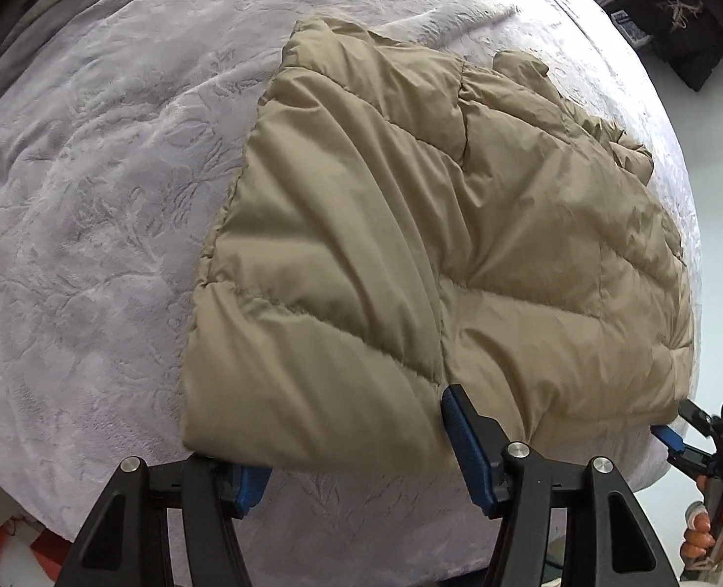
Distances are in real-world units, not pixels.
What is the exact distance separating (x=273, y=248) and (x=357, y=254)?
0.079 feet

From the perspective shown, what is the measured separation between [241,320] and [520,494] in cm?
8.1

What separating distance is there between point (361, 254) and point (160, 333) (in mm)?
132

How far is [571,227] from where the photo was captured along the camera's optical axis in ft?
0.441

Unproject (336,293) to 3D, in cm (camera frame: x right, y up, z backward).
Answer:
(-0.7, 0.0, -8.3)

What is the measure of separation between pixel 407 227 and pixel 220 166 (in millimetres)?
128

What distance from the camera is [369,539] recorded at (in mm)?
149

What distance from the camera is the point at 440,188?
133mm

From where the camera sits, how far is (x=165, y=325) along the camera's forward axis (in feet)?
0.478

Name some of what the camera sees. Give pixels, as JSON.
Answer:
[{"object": "grey bedspread", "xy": [93, 222]}]

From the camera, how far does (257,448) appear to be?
67mm

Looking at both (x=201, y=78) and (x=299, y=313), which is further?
(x=201, y=78)

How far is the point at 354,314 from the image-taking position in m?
0.086

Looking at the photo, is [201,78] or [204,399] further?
[201,78]

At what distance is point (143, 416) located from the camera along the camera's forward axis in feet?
0.440

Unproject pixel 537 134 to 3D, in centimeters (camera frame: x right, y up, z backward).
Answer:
(10.4, 9.6, -14.0)

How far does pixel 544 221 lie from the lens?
0.439ft

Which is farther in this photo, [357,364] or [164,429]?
[164,429]
